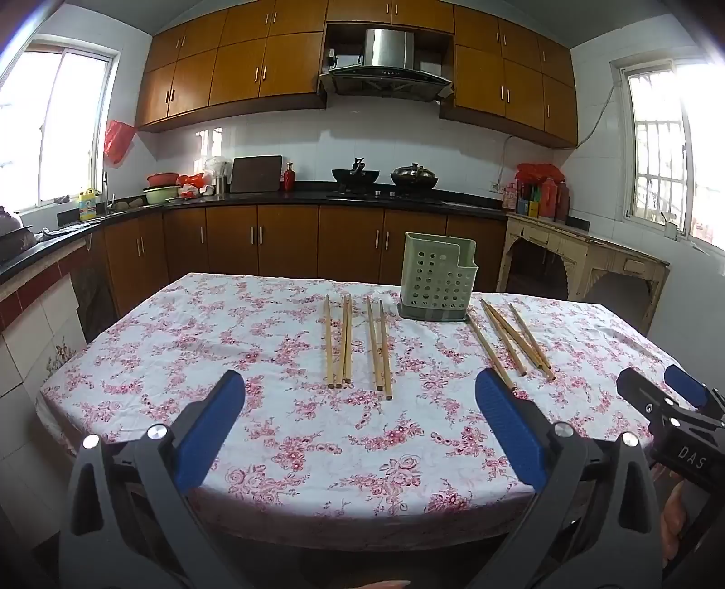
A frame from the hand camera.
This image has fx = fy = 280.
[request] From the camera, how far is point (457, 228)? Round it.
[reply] 5 feet.
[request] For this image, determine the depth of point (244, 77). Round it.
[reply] 4 feet.
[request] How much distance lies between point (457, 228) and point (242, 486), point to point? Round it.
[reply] 5 feet.
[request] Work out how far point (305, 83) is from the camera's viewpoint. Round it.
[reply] 5 feet.
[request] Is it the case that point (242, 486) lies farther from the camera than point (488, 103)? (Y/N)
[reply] N.
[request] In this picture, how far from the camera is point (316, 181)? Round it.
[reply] 7 feet.
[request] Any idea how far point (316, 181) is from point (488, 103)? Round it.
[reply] 5 feet.
